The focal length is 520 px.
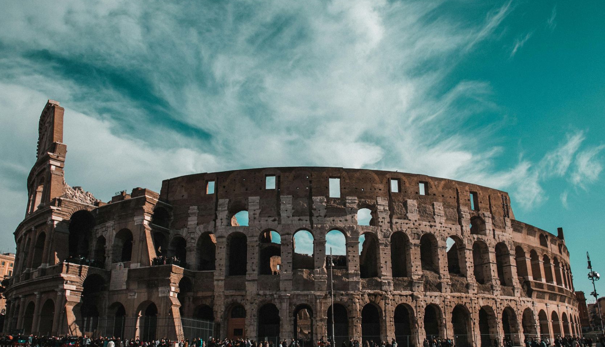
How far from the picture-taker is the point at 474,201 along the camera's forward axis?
1546 inches

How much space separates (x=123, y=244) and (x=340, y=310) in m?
16.3

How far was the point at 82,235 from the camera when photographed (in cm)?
4006

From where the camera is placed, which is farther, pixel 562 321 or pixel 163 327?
pixel 562 321

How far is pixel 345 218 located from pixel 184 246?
1235 cm

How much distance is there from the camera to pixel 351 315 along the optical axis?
32507mm

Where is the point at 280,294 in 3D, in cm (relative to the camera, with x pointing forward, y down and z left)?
(3281, 773, 138)

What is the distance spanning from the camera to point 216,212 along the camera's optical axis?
35.6 metres

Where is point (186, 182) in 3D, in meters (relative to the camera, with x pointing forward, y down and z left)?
(37.21, 0.68, 8.42)

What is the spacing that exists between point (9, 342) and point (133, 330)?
694 cm

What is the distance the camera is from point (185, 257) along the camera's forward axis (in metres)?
36.3

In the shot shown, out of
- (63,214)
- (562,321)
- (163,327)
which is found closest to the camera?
(163,327)

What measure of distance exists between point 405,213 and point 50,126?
30214 millimetres

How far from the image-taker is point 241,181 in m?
35.9

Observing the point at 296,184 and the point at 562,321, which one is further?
the point at 562,321

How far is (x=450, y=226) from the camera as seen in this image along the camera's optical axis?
121ft

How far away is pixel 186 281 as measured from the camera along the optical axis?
34.1 metres

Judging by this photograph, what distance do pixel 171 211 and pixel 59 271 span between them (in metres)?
8.25

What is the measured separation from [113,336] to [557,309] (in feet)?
112

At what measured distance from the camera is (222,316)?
108 feet

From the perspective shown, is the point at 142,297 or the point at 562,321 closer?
the point at 142,297

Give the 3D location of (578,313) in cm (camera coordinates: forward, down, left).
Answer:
(4886, 1323, -2604)

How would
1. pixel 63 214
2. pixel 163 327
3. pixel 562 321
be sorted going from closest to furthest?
pixel 163 327, pixel 63 214, pixel 562 321
